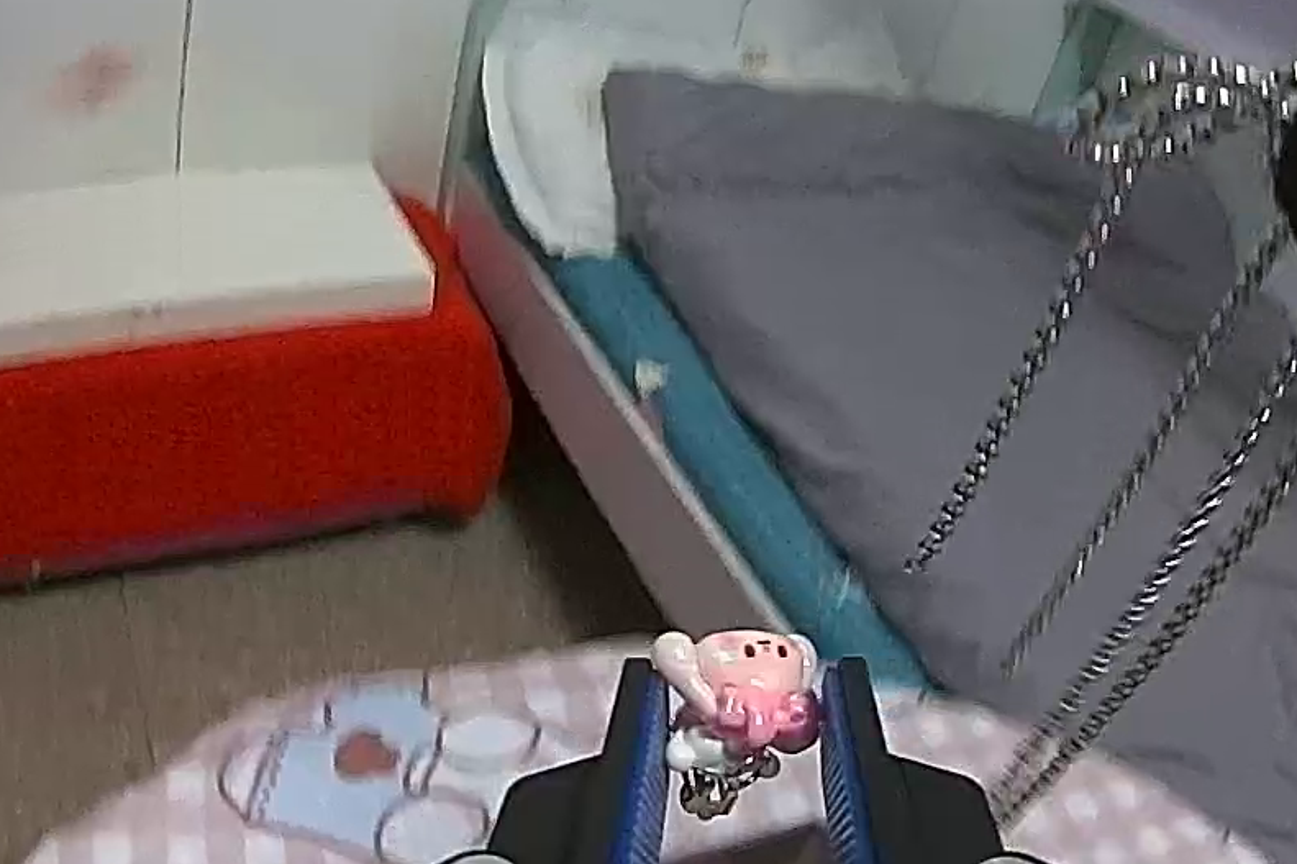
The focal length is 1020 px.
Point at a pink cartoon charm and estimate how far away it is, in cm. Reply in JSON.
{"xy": [741, 687], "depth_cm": 12.4}
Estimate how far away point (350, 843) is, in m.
0.26
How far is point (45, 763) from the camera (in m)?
0.85
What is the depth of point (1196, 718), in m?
0.71
